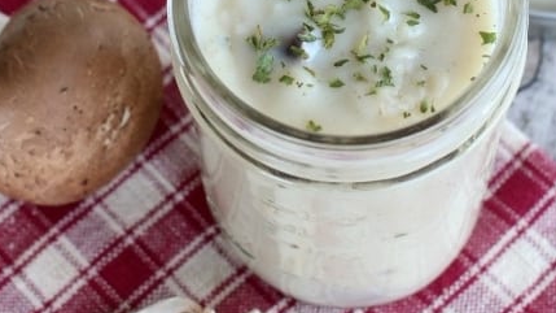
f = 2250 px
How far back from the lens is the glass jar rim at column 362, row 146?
19.3 inches.

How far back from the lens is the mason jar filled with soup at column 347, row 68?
20.2 inches.

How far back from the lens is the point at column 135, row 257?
23.6 inches.

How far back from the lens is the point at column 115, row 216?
23.8 inches.

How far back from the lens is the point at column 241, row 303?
23.3 inches.

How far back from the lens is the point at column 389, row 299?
23.0 inches.

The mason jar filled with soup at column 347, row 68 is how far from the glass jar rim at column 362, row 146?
1.0 inches.

